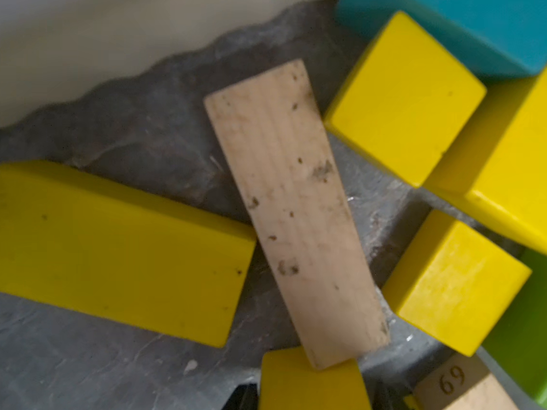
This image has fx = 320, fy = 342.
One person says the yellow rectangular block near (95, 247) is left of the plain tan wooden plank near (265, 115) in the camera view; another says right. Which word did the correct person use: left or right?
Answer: left
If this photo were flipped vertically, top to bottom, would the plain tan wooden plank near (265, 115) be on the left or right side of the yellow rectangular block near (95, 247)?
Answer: right
